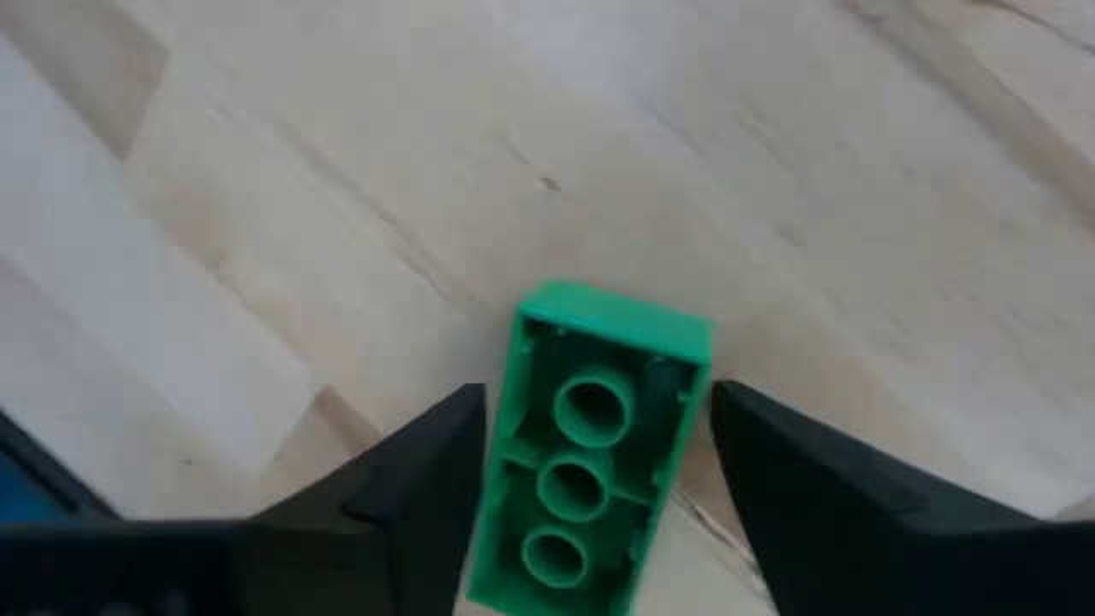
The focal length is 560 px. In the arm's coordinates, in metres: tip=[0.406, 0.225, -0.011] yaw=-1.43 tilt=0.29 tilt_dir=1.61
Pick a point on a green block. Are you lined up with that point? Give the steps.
Green block: at (591, 454)
Going straight down, the gripper lands at: (612, 403)
Offset right in the image ≈ 0.000 m
Offset up in the image ≈ 0.003 m
Image right, in the arm's axes = (cos(yaw), sin(yaw)) = (cos(-1.43), sin(-1.43)) = (0.140, -0.990)
Image up, in the arm's axes = (-sin(yaw), cos(yaw)) = (0.990, 0.140)
Move = offset right × image right + offset up × image up = 0.000 × (0.140, -0.990) + 0.003 × (0.990, 0.140) = (0.003, 0.000) m
Goal = tip + move = (0.406, 0.225) + (0.003, 0.000) = (0.409, 0.225) m
Length of the move = √(0.003² + 0.000²) = 0.003 m
Lined up (within 0.02 m)? 0.003 < 0.02, so yes
